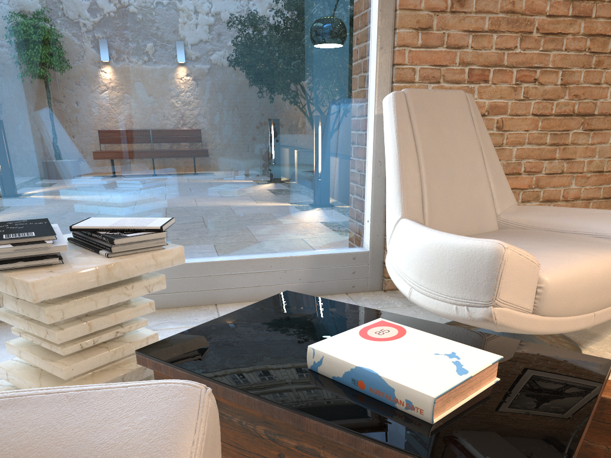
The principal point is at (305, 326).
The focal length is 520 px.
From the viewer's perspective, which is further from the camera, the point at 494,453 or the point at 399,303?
the point at 399,303

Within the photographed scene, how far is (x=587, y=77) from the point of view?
2.67m

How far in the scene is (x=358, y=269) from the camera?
9.12 ft

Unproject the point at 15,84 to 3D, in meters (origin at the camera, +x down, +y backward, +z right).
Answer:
(-1.01, -2.18, -1.22)

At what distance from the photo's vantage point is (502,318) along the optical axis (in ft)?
5.04

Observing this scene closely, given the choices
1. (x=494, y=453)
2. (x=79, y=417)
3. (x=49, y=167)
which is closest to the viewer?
(x=79, y=417)

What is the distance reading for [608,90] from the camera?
2.72 meters

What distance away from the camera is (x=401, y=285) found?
1.93 meters

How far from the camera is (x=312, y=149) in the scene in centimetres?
256

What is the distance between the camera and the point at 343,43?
243 centimetres

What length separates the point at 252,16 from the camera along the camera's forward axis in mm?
2302

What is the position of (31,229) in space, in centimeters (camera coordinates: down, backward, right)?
(-27, -148, -78)

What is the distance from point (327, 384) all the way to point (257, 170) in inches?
67.6

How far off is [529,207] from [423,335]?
1424 mm

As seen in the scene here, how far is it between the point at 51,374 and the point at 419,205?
4.86 feet

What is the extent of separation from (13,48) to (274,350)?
187 centimetres

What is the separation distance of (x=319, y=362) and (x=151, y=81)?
1.80 meters

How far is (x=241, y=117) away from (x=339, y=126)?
1.57 feet

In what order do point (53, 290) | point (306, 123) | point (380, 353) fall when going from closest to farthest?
1. point (380, 353)
2. point (53, 290)
3. point (306, 123)

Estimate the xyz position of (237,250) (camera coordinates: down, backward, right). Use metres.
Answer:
(-0.38, -2.65, -0.35)

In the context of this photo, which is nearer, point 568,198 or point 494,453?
point 494,453

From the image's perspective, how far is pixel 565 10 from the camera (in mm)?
2525

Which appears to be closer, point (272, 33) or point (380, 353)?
point (380, 353)
